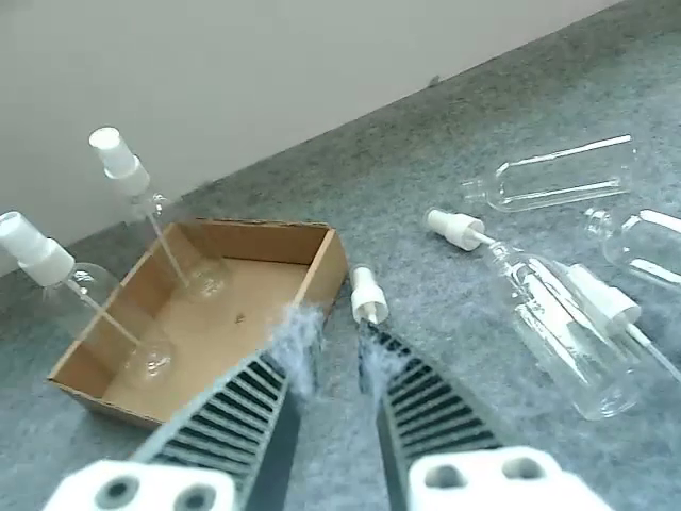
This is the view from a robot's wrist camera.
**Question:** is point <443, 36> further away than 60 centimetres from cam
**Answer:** No

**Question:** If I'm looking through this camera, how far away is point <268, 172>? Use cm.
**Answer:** ~49 centimetres

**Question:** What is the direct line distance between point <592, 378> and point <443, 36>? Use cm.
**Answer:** ~37 centimetres

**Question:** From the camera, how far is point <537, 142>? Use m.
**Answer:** ~0.40 metres

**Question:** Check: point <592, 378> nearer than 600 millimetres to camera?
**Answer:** Yes

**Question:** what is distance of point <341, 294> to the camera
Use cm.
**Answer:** ~34 centimetres

